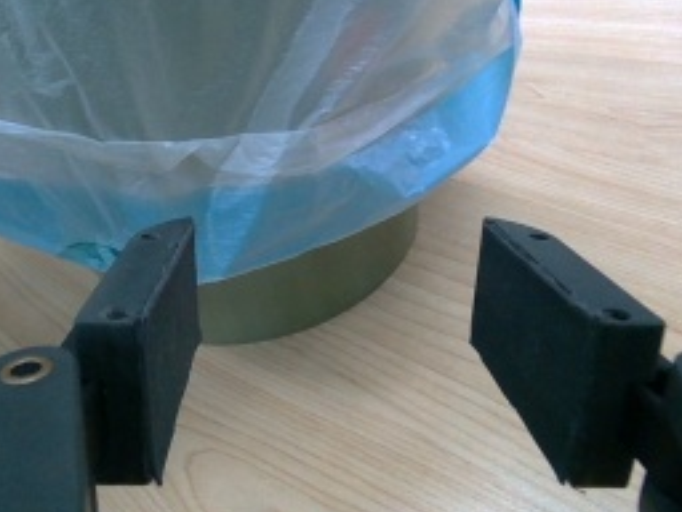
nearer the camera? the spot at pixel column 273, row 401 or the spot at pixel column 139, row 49 The spot at pixel column 139, row 49.
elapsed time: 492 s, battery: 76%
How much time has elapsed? The elapsed time is 492 s.
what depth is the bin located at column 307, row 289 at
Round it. 9 in.
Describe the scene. A round, olive-coloured container lined with a translucent plastic bag stands on a light wood-grain surface. The bag is folded over the outside and looks blue along its lower part. Two black gripper jaws reach in from the left and right.
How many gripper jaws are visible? Two jaws
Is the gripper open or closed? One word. Open
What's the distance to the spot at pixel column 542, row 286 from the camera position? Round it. 3 in.
